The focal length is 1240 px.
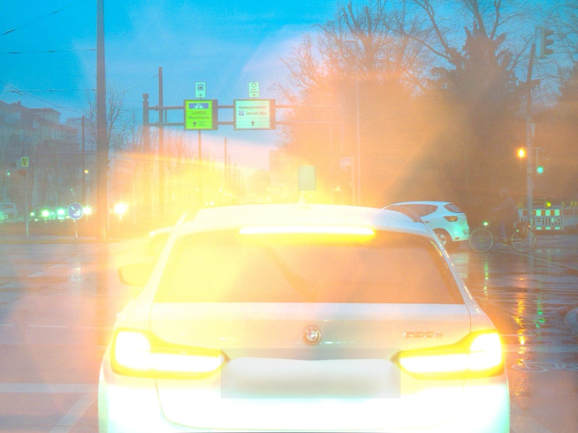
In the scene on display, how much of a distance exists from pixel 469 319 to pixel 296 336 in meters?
0.70

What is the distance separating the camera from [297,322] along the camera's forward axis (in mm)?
4873

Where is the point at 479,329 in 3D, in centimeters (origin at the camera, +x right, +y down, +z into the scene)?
(76, 45, 494)

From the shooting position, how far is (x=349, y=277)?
4.95 meters

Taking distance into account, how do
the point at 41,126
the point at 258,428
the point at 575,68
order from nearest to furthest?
the point at 258,428 < the point at 575,68 < the point at 41,126

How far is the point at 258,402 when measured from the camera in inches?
191

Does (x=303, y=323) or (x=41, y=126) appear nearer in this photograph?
(x=303, y=323)

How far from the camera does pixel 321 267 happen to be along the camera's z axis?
492 cm

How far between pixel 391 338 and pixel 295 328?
381 millimetres

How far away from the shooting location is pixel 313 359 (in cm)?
484

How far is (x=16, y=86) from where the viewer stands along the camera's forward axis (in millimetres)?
48185

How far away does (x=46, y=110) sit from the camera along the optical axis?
4863 centimetres

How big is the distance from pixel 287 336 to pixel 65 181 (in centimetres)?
4057

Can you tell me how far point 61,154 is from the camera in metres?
48.8

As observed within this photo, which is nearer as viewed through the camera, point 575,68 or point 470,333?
point 470,333

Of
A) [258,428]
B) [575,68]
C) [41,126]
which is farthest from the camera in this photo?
[41,126]

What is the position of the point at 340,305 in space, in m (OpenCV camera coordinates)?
(0.20, 0.35, 4.89)

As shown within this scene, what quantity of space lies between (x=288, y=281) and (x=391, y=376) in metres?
0.55

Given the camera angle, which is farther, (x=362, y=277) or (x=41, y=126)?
(x=41, y=126)

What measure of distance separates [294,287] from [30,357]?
1.09m

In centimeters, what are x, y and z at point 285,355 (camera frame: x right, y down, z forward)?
(-1, 54, 486)

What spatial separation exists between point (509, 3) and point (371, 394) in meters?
12.6

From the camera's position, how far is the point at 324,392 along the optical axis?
4.86 meters
